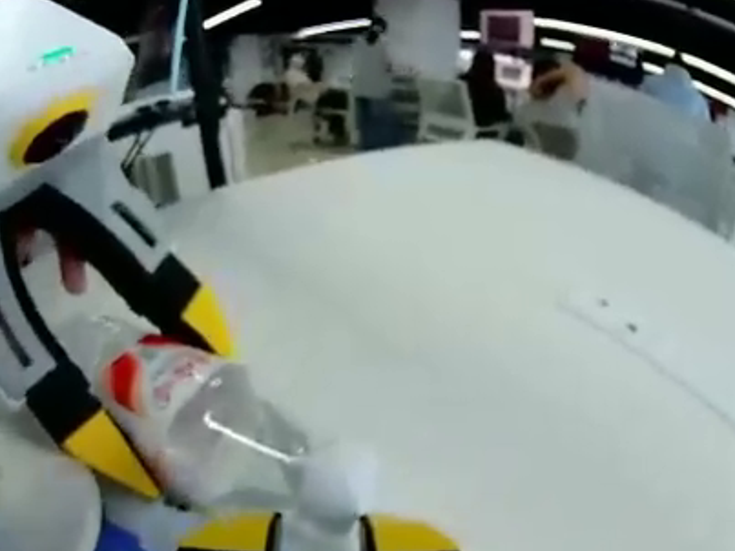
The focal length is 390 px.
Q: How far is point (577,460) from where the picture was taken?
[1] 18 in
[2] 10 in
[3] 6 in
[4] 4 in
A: 3
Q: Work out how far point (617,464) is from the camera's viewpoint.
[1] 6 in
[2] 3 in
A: 1
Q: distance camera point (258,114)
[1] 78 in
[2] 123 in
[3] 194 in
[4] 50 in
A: 3
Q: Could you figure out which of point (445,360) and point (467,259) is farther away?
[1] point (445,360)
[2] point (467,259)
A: 2
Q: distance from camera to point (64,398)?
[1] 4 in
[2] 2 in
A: 1
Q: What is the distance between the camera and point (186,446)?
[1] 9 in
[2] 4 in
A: 2
